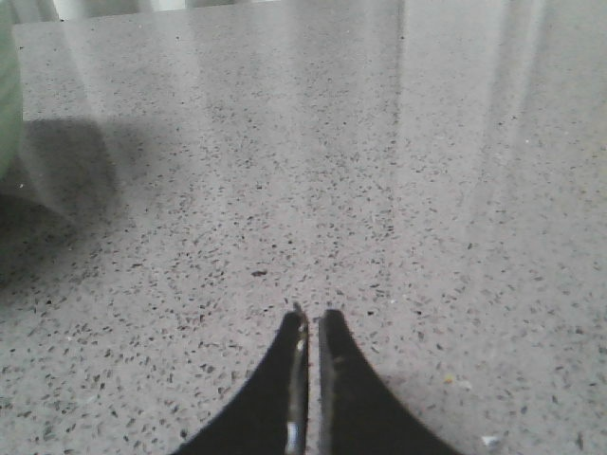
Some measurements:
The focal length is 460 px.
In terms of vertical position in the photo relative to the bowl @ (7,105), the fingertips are further down.
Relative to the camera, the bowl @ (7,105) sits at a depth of 20.1cm.
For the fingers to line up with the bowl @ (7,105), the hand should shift 12.8cm to the left.
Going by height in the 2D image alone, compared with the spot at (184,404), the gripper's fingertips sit higher.
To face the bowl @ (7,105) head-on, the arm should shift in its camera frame up.
